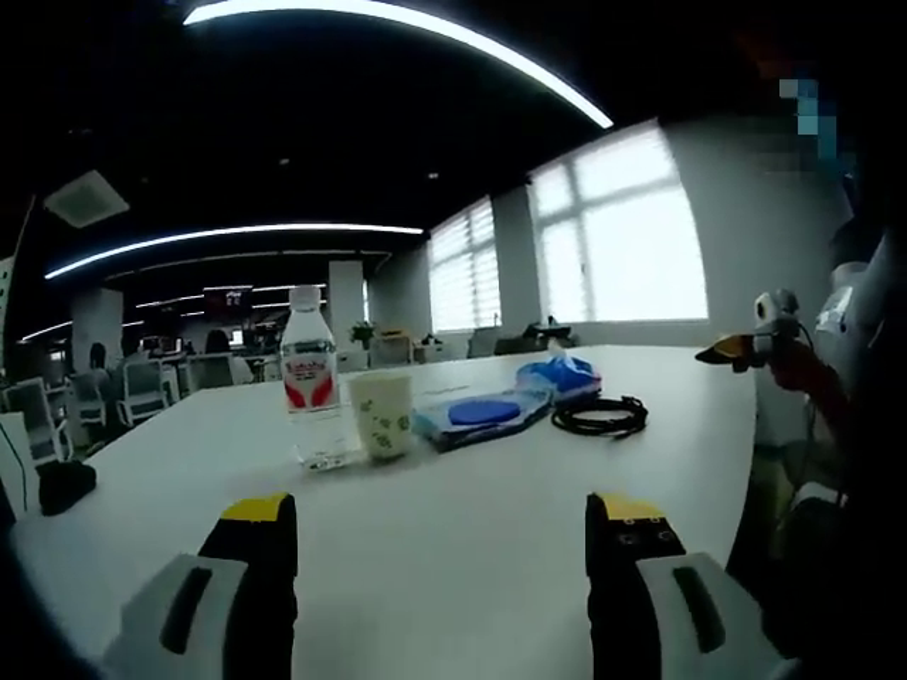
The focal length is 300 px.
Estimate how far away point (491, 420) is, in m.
0.38
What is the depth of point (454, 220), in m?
4.40
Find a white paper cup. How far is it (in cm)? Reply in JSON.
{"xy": [379, 395], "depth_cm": 29.5}
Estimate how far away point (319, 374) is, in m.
0.26
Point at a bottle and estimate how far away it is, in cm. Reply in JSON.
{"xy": [306, 343], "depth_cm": 25.3}
